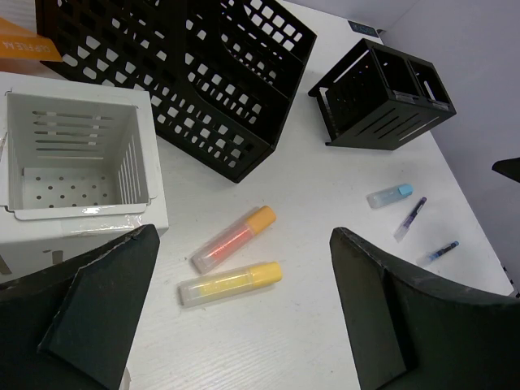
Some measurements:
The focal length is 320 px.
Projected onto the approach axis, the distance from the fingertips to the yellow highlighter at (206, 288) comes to 2.1 inches.
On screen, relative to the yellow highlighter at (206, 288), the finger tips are higher.
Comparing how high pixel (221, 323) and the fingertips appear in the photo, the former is lower.
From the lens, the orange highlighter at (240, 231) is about 14.5 inches away.
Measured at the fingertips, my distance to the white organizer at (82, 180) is 8.7 inches.
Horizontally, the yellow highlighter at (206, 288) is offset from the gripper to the left.
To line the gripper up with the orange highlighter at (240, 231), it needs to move 0.4 inches to the left.
